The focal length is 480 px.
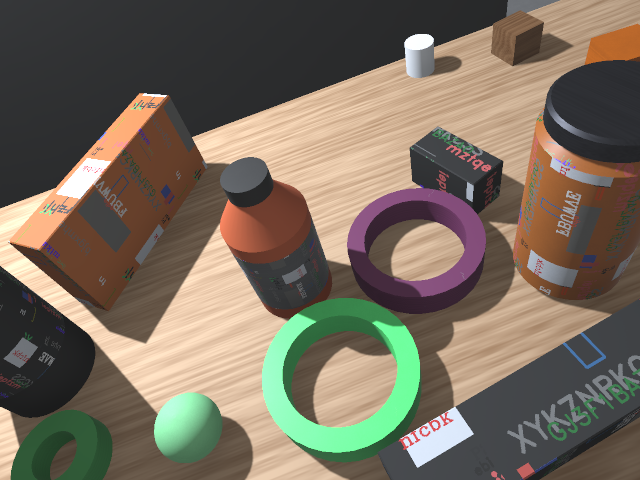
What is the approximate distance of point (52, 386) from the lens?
0.347 m

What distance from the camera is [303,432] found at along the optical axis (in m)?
0.290

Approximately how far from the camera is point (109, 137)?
40.8 centimetres

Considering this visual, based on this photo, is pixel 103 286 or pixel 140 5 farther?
pixel 140 5

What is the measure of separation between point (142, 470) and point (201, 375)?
71 millimetres

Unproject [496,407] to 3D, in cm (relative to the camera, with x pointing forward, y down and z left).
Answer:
(26.1, 9.2, -9.7)

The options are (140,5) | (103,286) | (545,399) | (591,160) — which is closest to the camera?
(591,160)

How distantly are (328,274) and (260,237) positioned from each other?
8.8 cm

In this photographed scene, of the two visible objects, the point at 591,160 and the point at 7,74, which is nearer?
the point at 591,160

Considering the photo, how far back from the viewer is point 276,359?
12.73 inches

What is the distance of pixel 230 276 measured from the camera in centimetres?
40.6

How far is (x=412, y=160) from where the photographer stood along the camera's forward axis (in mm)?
405

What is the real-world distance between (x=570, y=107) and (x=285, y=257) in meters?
0.181

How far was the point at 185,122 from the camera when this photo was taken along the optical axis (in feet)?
2.704

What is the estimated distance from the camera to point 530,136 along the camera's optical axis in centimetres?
43.1

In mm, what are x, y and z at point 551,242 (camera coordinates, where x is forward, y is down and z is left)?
(290, 2, -141)

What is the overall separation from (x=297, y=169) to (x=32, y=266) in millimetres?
275
